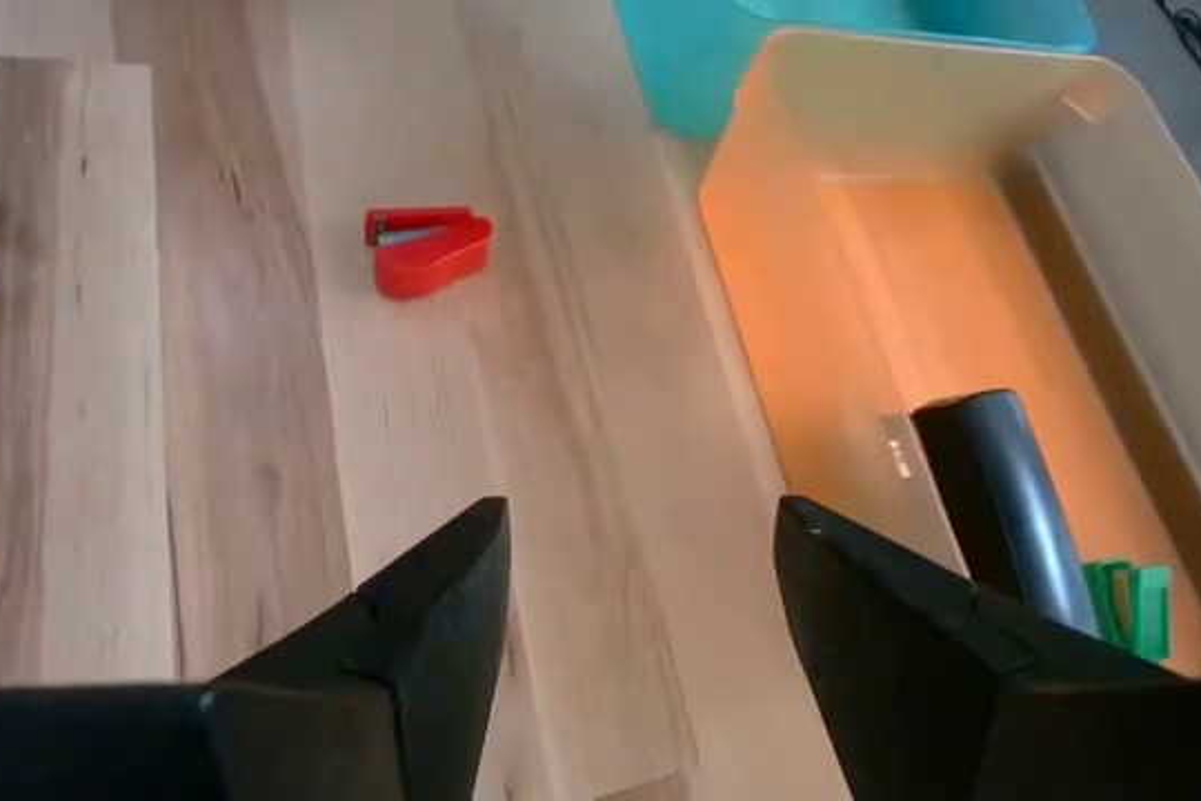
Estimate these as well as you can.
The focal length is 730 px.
Could a parallel gripper set to 20 mm close around the small red stapler remover at column 430, row 243?
no
